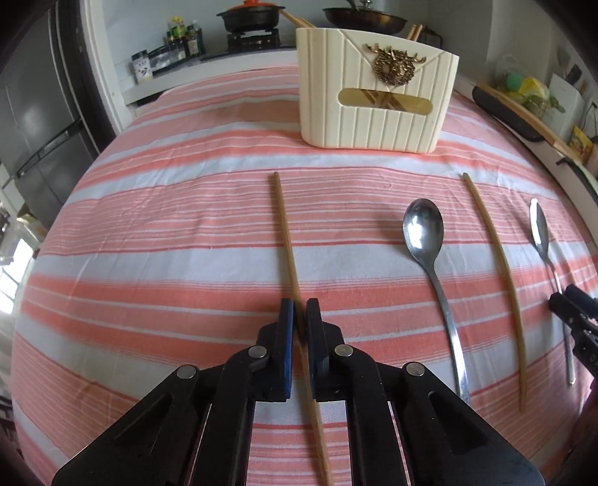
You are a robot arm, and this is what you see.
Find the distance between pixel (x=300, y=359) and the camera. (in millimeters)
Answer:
111
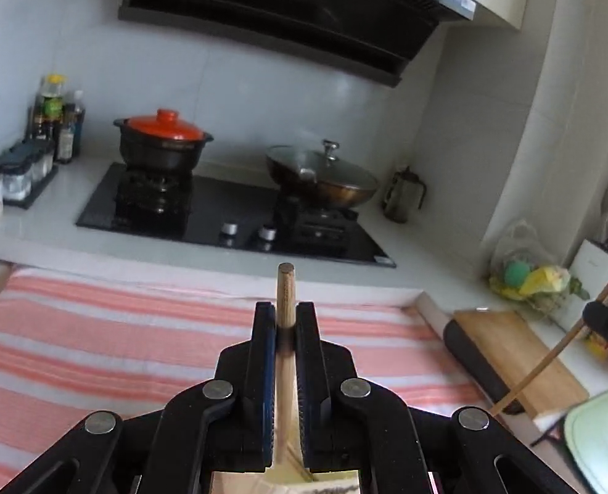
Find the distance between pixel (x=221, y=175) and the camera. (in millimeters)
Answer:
1207
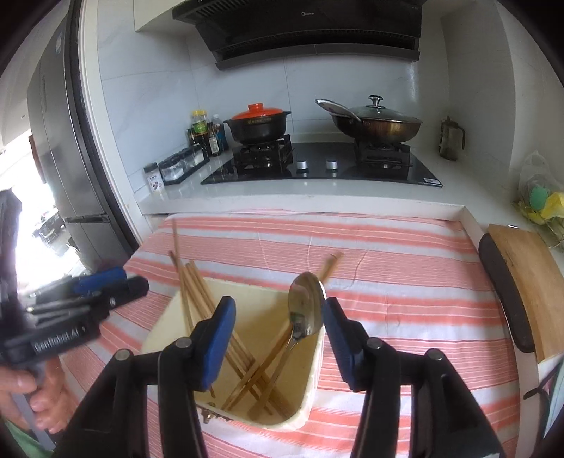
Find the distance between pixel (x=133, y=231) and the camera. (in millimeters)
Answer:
684
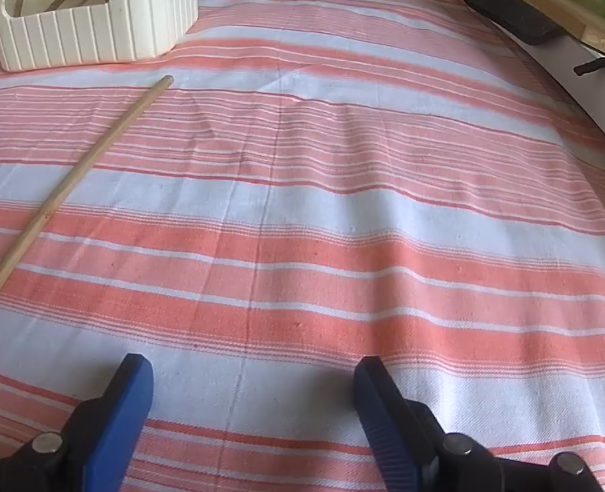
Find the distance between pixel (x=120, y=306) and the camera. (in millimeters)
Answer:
131
